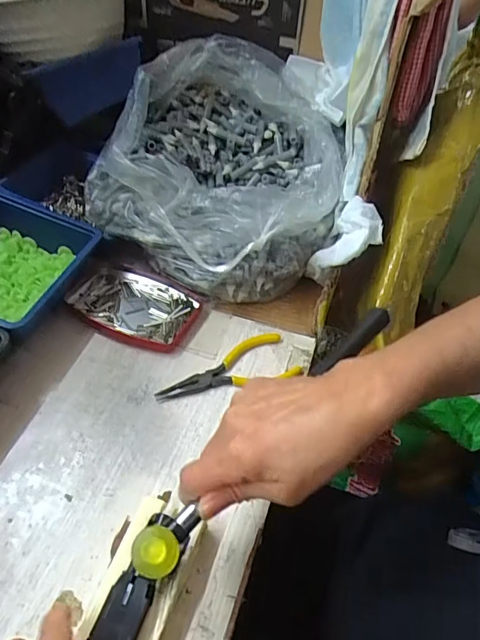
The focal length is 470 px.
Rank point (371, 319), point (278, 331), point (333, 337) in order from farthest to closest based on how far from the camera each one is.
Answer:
point (333, 337)
point (278, 331)
point (371, 319)

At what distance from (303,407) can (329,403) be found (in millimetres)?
14

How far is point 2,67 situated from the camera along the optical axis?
18.29 inches

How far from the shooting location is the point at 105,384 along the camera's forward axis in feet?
1.329

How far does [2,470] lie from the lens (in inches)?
13.64

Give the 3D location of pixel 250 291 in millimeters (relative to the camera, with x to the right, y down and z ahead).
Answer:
(11, -29, 464)

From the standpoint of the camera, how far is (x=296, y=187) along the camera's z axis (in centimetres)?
51.1

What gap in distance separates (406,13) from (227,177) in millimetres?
242

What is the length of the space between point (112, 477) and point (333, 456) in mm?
183

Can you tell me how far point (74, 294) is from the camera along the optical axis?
1.516ft

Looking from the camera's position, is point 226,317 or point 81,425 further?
point 226,317

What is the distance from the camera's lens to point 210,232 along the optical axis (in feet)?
1.430

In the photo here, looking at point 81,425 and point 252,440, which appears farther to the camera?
point 81,425

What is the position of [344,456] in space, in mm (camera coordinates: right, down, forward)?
(55, 73, 248)

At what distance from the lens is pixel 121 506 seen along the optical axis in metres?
0.334

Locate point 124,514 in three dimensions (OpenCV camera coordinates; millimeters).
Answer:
(-82, 138, 331)

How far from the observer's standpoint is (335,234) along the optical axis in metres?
0.477

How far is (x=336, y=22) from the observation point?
496mm

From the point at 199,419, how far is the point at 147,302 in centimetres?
14.7

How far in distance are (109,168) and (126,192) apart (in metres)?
0.029

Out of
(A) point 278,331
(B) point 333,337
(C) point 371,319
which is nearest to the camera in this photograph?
(C) point 371,319

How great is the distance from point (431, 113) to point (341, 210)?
0.127m

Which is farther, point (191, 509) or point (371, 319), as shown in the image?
point (371, 319)
